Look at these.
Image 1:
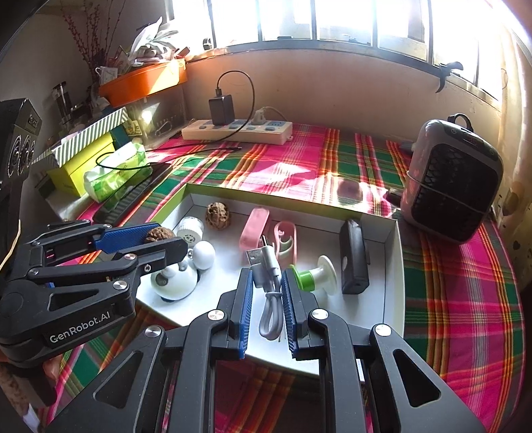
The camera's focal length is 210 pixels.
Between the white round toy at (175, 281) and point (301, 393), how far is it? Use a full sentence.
The real-world distance between point (301, 393) and the white round toy at (175, 281) is approximately 0.136 meters.

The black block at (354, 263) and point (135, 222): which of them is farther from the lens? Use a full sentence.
Measured from the camera, the farther of the black block at (354, 263) and point (135, 222) is point (135, 222).

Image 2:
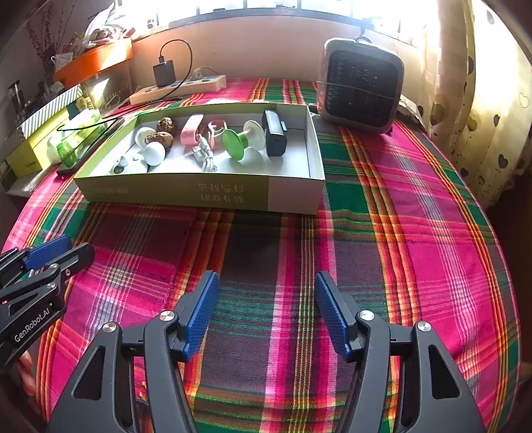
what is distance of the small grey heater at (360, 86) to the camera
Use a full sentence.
From where the picture was taken, the small grey heater at (360, 86) is about 0.208 meters away.

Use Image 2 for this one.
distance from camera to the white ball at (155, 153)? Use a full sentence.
The z-distance from the camera to the white ball at (155, 153) is 0.191 meters.

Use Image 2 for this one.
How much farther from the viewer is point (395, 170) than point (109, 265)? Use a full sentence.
The depth gap between point (109, 265) and the farther point (395, 170) is 0.079 meters.

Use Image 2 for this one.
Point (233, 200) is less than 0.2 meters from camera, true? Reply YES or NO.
YES.

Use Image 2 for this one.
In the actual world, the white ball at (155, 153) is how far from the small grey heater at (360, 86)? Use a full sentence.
The white ball at (155, 153) and the small grey heater at (360, 86) are 0.259 meters apart.

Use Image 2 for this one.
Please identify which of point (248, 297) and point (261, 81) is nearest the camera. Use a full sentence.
Between point (248, 297) and point (261, 81), the lens is nearest to point (248, 297).

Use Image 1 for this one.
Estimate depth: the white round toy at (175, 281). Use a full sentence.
The white round toy at (175, 281) appears at a camera distance of 0.160 meters.

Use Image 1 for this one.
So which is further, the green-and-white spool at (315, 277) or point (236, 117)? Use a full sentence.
Between the green-and-white spool at (315, 277) and point (236, 117), the object deeper in the scene is point (236, 117).

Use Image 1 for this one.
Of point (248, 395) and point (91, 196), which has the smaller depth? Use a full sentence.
In the comparison between point (248, 395) and point (91, 196), the closer to the camera is point (248, 395).

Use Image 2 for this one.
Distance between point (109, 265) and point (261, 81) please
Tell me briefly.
Straight-line distance, point (109, 265) to point (261, 81): 0.497 meters.

